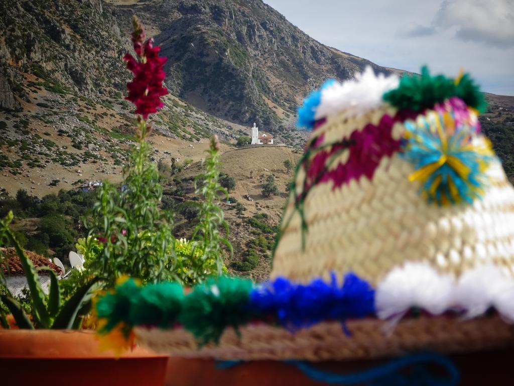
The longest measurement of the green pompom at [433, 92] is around 80 millimeters.
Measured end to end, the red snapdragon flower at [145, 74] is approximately 145 millimeters.
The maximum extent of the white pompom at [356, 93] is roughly 75 millimeters.
